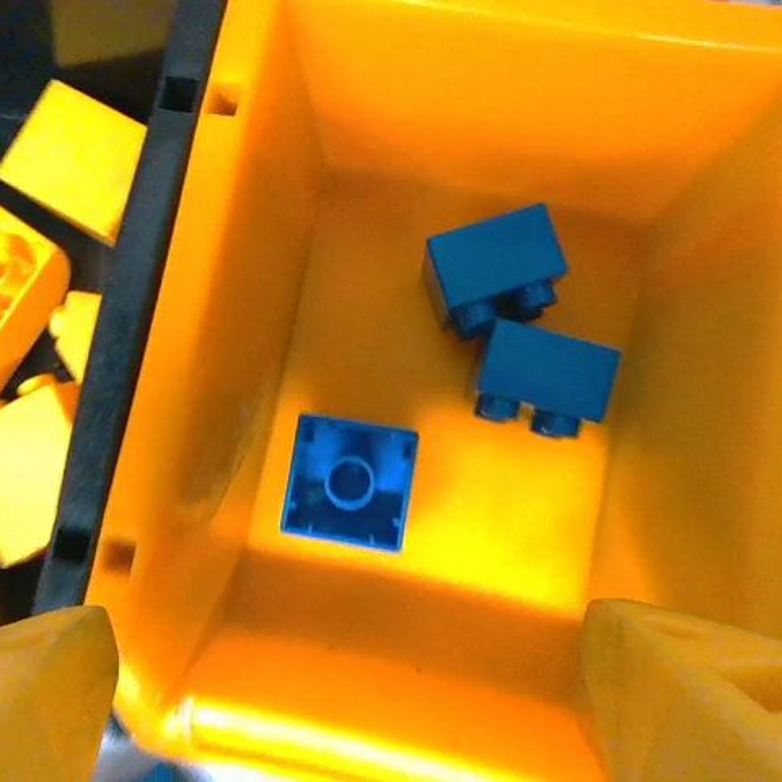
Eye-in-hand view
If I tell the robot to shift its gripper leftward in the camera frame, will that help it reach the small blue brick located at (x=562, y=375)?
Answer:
no
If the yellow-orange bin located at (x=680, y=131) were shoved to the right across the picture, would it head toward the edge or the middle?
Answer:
the edge
